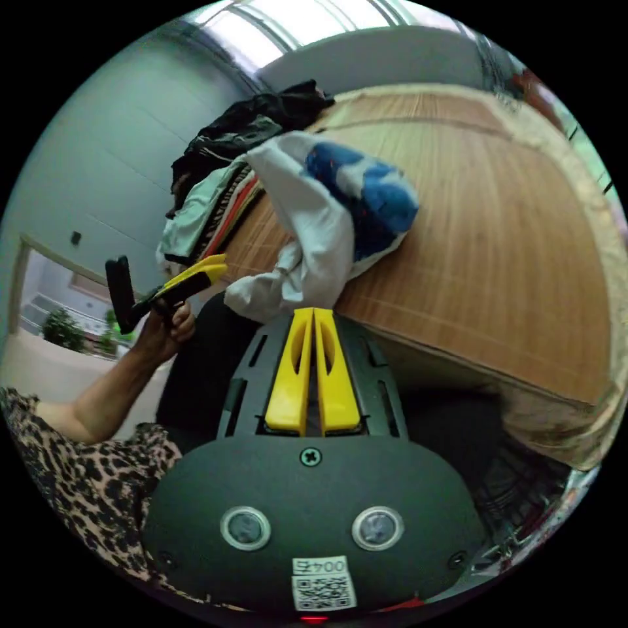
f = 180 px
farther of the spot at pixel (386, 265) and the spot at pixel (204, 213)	The spot at pixel (204, 213).
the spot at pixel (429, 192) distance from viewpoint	274 mm.
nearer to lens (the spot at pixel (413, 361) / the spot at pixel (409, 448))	The spot at pixel (409, 448).
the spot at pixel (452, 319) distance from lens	210 mm.
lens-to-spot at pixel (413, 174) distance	302 mm.
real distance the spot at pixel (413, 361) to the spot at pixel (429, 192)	330 mm.
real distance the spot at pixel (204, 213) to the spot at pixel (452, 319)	673 mm.
